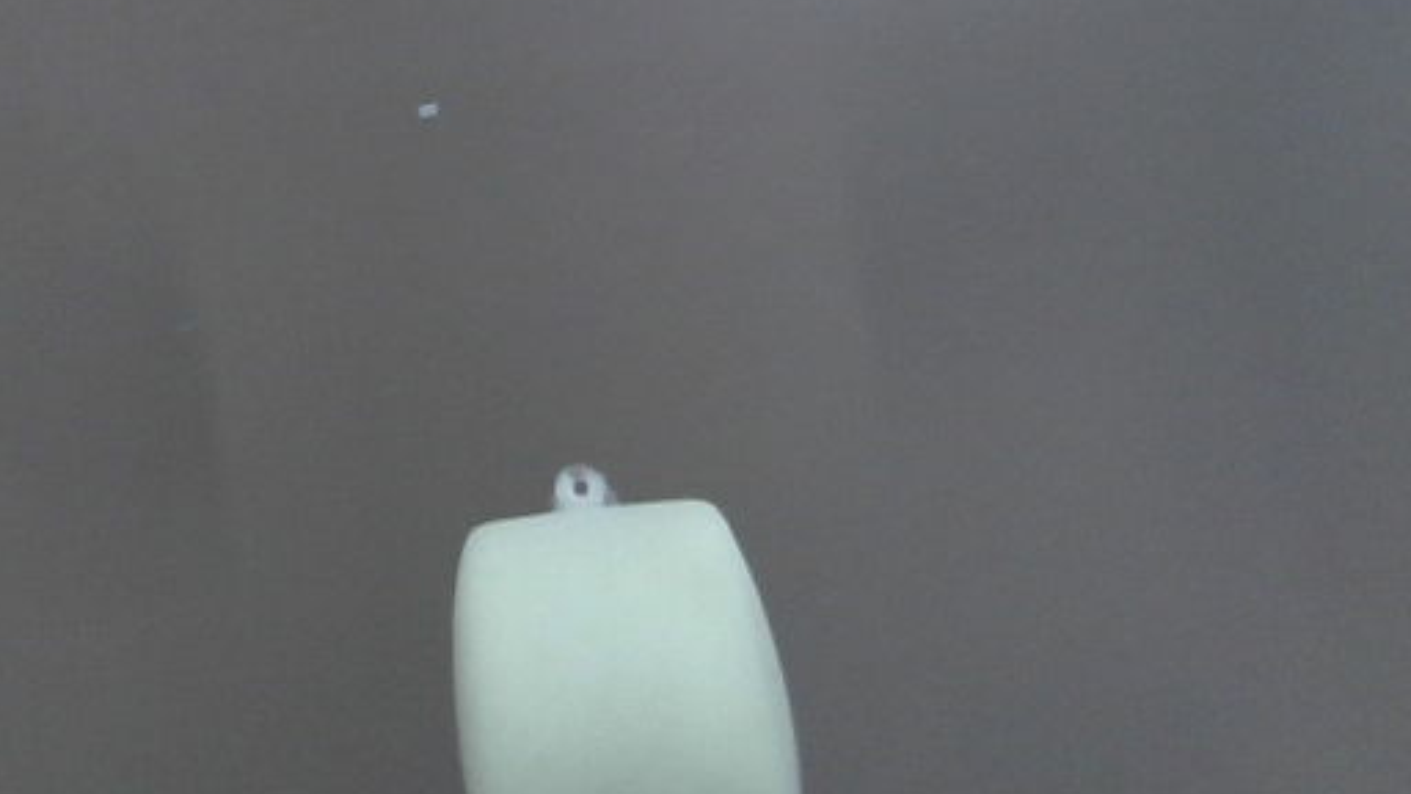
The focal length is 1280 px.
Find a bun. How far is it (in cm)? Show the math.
Pixel: (629, 698)
Opposite edges: (455, 707), (784, 676)
Apparent size = √((784 − 455)² + (707 − 676)²) = 330 px
True size ≈ 3.3 cm
Depth = focal length × true size ÷ apparent size = 1280 × 3.3 ÷ 330 = 12.8 cm
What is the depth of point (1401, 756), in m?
0.287
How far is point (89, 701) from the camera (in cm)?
26.5
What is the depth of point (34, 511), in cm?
27.1
